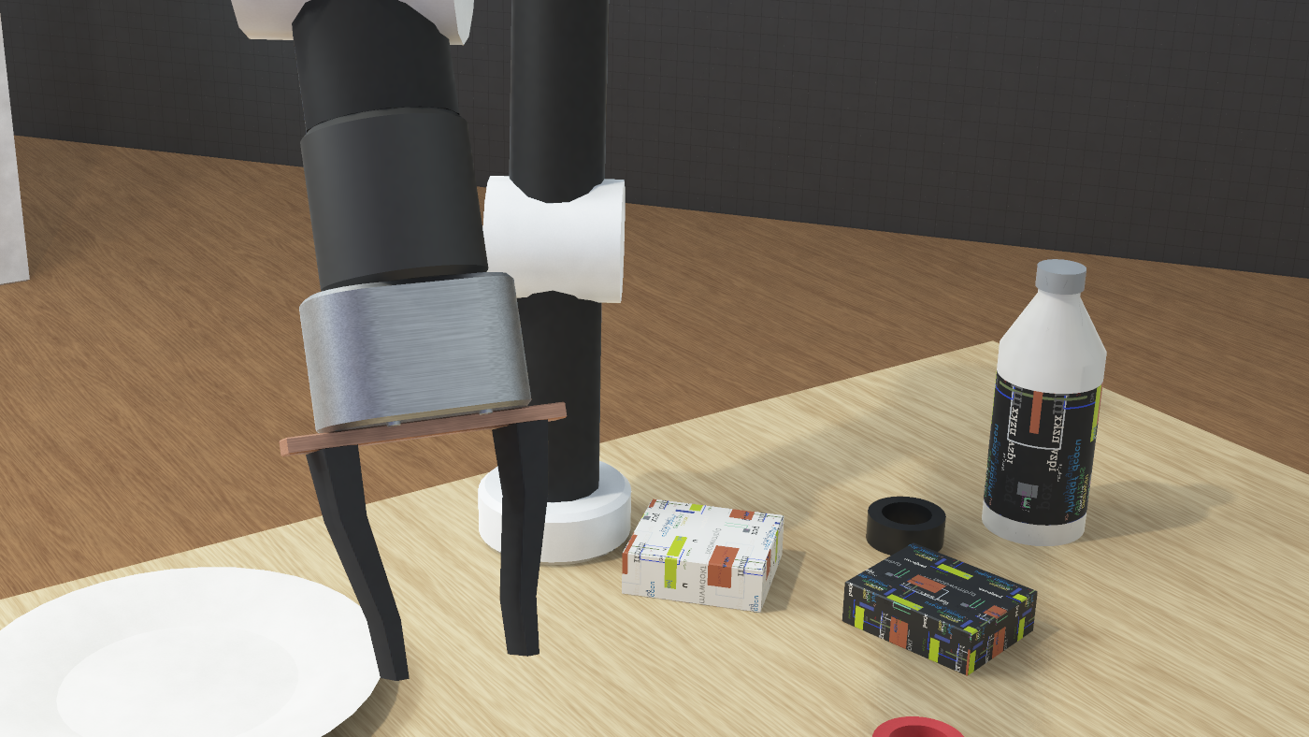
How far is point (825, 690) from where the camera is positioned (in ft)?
3.219

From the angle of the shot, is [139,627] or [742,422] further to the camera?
[742,422]

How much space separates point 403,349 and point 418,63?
103 millimetres

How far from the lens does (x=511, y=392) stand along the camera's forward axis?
641 millimetres

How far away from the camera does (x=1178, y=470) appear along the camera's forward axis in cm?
126.0

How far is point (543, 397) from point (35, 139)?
12.325 feet

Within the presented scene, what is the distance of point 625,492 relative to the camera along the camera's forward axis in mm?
1129

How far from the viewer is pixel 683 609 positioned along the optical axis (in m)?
1.061

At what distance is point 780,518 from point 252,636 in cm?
32.5

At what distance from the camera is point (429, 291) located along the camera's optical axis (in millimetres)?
631

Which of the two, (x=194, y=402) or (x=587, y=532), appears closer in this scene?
(x=587, y=532)

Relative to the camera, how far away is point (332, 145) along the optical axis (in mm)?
632

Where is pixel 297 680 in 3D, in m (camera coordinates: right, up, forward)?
(-0.193, -0.169, 0.970)

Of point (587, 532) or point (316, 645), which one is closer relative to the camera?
point (316, 645)

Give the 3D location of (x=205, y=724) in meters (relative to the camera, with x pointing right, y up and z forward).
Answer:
(-0.233, -0.184, 0.929)

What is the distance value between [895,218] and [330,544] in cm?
292.4

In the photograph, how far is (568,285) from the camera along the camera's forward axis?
1.053m

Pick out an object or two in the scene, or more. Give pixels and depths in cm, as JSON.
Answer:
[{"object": "bottle", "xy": [1045, 414], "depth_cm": 111.4}]
